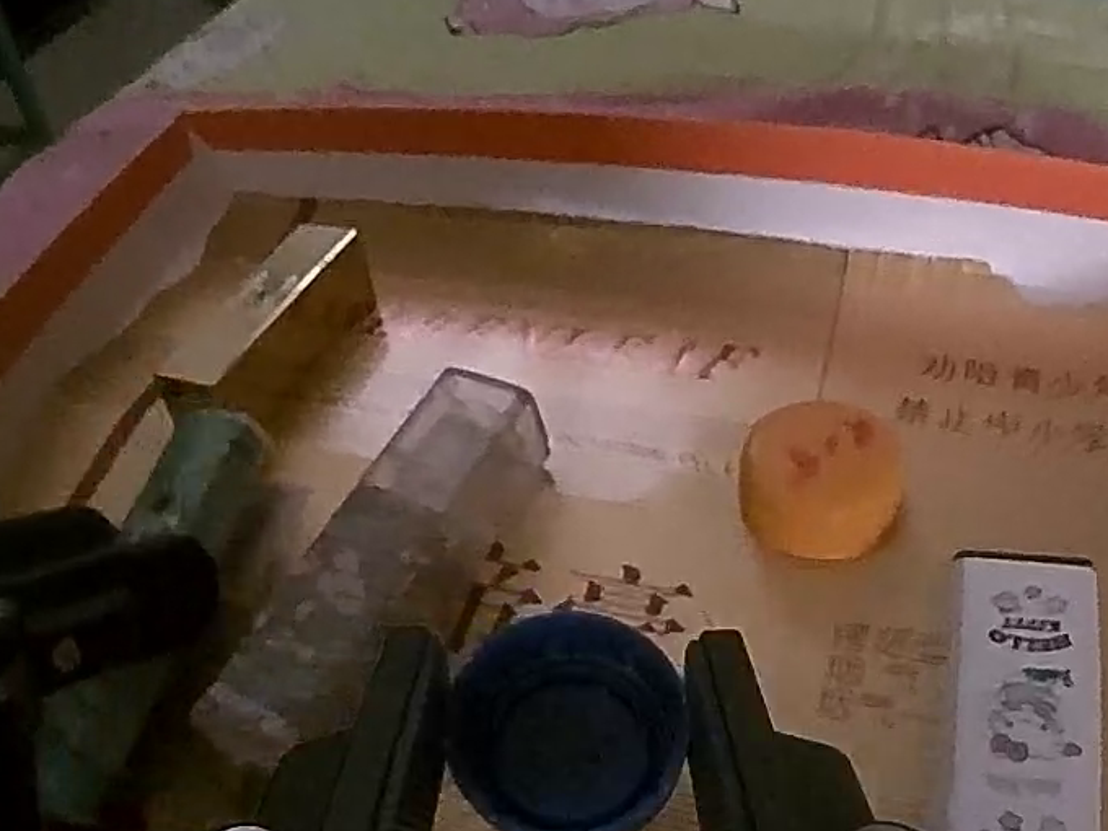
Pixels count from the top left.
1. How much distance separates the camera from the white printed box? Use cm. Round it. Don't use digits.
thirteen centimetres
2. How wide do my fingers need to spread to hold the orange cap at (825, 481)? Use cm. Round it. Don't use digits.
three centimetres
3. Compute the depth of the green chair in camera coordinates. Use cm. Round it. Don't use digits.
one hundred thirty-six centimetres
4. Which is the more distant of the blue bottle cap at (569, 725) and the orange cap at (825, 481)?
the orange cap
